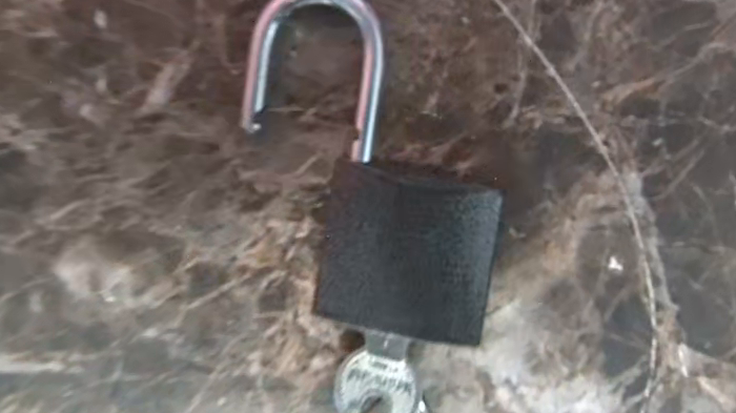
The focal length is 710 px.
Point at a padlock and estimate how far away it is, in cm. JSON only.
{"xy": [412, 225], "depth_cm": 12.8}
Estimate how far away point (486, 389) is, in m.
0.142
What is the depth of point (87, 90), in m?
0.137
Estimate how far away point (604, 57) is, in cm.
14.0
